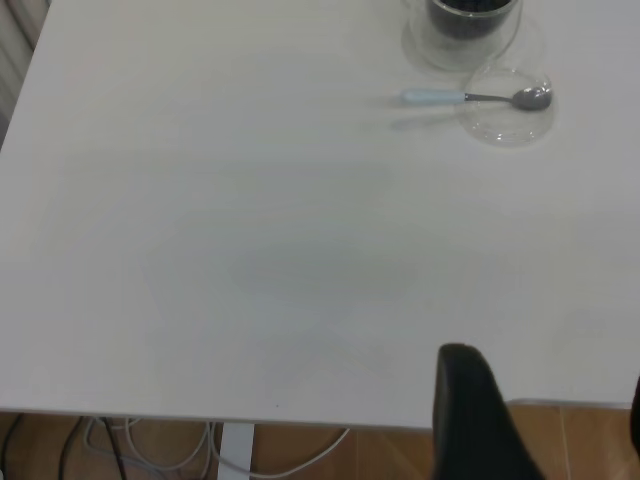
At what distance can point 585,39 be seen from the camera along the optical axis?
599mm

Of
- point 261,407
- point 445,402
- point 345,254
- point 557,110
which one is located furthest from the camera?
point 557,110

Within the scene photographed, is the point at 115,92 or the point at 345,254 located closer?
the point at 345,254

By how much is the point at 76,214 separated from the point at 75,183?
1.23 inches

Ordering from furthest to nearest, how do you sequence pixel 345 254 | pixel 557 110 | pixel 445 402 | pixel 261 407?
pixel 557 110 → pixel 345 254 → pixel 261 407 → pixel 445 402

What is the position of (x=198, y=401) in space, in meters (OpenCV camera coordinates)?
(-0.096, 0.116, 0.459)

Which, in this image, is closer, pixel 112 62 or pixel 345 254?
pixel 345 254

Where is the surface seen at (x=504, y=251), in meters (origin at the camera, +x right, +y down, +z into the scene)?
(0.147, 0.004, 0.508)

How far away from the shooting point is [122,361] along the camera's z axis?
1.555 ft

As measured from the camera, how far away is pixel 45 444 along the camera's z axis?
1212mm

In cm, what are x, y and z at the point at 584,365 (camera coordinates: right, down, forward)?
(19.4, 9.0, 46.6)

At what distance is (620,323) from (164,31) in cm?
49.4

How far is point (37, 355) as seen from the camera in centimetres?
47.7

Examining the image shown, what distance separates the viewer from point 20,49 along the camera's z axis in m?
0.676

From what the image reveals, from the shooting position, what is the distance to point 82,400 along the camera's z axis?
0.461 m

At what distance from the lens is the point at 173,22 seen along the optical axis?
0.618 meters

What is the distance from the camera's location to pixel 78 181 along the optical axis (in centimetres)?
54.2

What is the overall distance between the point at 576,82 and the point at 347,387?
1.174 ft

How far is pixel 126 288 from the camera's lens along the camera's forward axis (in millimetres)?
500

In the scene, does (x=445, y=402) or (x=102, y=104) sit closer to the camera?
(x=445, y=402)

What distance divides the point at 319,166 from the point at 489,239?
160mm

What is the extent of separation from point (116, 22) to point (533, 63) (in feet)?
1.349

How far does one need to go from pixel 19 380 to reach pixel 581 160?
0.495m
